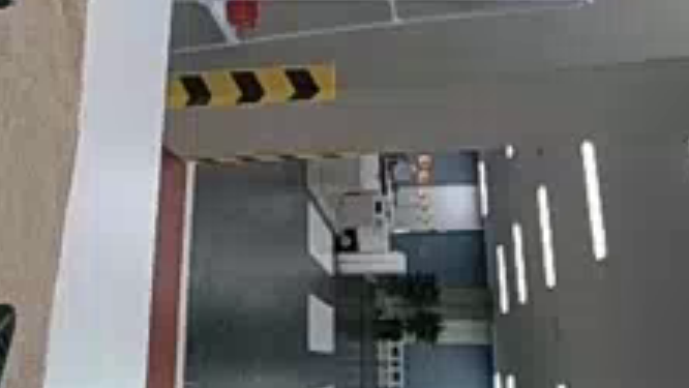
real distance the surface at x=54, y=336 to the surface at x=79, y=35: 0.21m
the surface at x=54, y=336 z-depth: 0.45m
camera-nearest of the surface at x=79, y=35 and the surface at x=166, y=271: The surface at x=79, y=35
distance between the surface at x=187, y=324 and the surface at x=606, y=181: 4.21m
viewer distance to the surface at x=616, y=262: 5.94m
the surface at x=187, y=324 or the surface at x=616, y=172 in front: The surface at x=187, y=324
